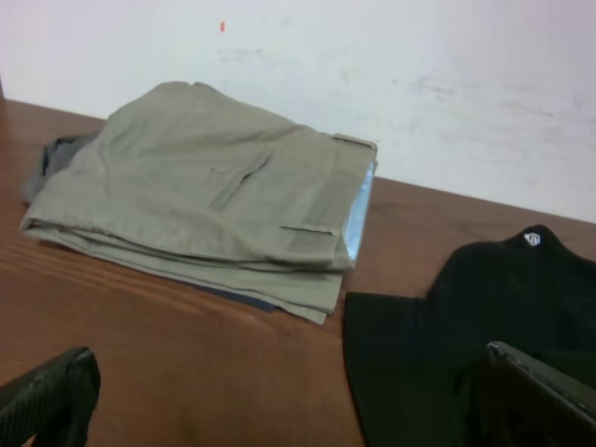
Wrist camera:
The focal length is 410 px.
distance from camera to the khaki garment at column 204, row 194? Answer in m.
About 0.369 meters
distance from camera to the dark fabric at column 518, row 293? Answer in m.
About 0.396 meters
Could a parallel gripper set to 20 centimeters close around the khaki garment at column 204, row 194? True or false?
False
